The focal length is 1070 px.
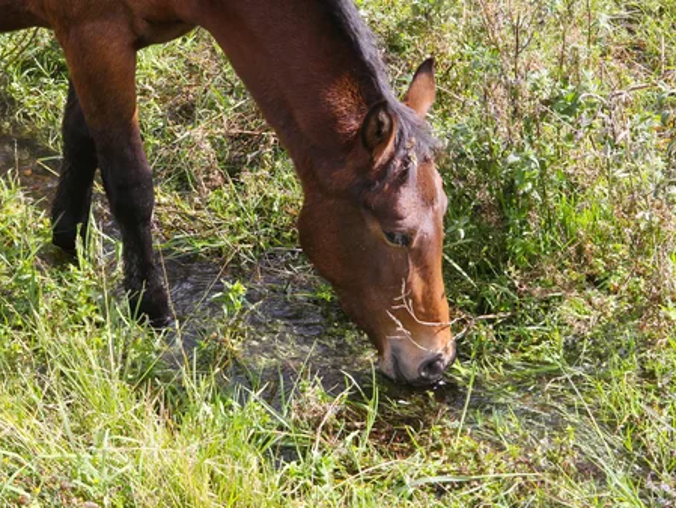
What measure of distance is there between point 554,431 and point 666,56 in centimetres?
298

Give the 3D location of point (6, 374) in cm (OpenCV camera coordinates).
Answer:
(-124, 45, 399)

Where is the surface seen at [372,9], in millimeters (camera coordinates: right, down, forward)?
(201, -1417, 6186)

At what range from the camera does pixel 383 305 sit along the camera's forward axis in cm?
403

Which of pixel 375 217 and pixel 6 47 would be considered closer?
pixel 375 217

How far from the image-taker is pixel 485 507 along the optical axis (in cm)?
366

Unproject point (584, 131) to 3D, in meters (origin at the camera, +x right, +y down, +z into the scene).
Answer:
(1.11, -0.55, 4.79)

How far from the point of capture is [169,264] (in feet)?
17.0

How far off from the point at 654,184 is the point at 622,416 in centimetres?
111

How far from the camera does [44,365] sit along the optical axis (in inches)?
165

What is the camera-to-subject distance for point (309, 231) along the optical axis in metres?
4.11

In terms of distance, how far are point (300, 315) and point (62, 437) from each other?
1.49 metres

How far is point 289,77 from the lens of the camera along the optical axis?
4.01 metres

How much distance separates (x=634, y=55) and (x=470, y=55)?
163cm

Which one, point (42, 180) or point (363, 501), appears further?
point (42, 180)

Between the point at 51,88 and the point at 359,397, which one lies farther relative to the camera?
the point at 51,88

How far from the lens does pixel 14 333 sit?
14.1ft

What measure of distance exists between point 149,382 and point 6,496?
0.88m

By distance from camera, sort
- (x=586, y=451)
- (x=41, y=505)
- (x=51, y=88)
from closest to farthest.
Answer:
(x=41, y=505), (x=586, y=451), (x=51, y=88)

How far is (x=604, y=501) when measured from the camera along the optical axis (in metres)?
3.61

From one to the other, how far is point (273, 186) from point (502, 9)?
4.70ft

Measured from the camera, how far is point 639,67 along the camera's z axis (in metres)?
6.14

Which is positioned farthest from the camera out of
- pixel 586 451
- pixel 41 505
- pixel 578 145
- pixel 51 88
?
pixel 51 88
